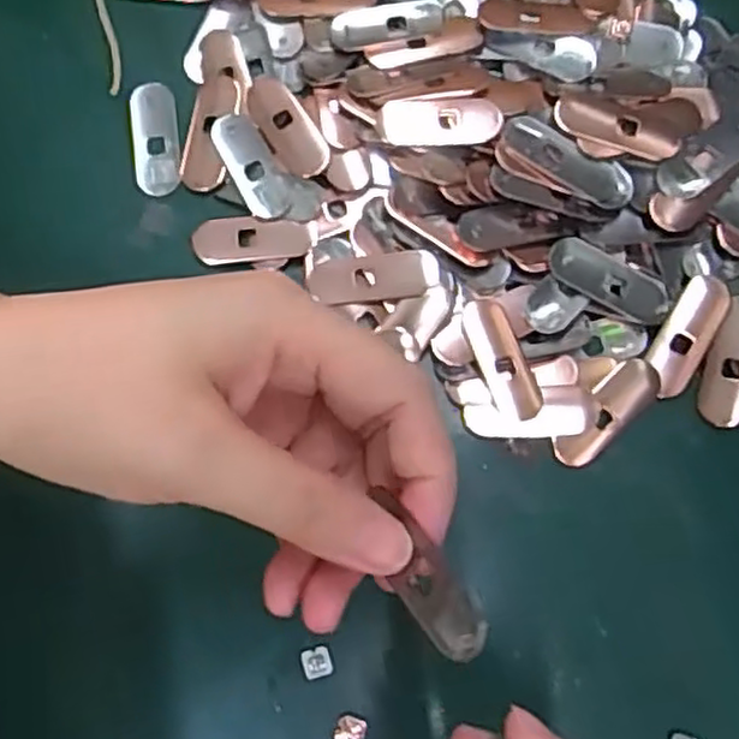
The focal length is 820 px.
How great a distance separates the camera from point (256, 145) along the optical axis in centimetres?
33.7

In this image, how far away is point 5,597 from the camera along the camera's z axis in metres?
0.312

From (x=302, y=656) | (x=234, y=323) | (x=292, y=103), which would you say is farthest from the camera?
(x=292, y=103)

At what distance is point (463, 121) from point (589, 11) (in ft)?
0.249

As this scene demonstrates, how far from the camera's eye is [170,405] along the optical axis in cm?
17.8

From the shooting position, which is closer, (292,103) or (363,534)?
(363,534)

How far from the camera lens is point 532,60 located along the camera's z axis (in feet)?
1.119

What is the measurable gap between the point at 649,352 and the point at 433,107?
0.130 metres

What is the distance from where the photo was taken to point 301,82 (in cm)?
34.6

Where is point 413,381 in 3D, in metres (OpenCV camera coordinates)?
(0.010, 0.003, 0.190)

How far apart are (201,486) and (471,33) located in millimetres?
249

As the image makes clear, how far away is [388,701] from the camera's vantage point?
0.301m

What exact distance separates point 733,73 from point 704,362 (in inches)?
5.01

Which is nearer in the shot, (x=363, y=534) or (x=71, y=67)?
(x=363, y=534)

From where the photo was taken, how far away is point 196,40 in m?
0.350

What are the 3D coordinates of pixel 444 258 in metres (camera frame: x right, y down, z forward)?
(0.029, -0.044, 0.324)

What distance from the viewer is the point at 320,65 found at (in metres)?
0.344

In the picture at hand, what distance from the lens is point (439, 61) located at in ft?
1.109

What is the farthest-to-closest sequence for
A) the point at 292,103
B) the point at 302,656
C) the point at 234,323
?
1. the point at 292,103
2. the point at 302,656
3. the point at 234,323

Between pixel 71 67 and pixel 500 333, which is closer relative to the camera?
pixel 500 333

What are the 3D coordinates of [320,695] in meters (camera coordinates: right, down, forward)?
(-0.018, 0.119, 0.300)

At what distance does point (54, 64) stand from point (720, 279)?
29.4cm

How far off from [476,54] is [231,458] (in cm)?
23.6
